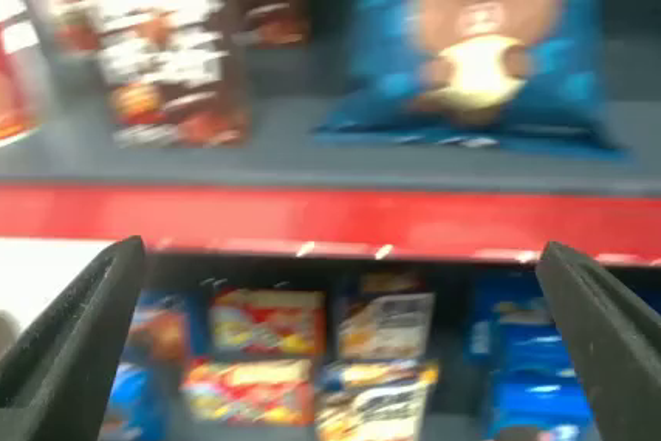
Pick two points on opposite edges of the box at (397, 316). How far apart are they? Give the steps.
Real size ~ 11.0 cm
Edge pixels: (338, 316), (431, 316)
Size in the image = 431 - 338 = 93 px
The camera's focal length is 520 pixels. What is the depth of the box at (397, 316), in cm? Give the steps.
Distance = focal length * real size / size in the image = 520 * 11.0 / 93 = 61.5 cm
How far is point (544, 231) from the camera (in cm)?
31.8
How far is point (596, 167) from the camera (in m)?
0.334
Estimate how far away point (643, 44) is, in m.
0.488
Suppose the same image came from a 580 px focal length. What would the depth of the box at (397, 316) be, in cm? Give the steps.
Distance = focal length * real size / size in the image = 580 * 11.0 / 93 = 68.6 cm
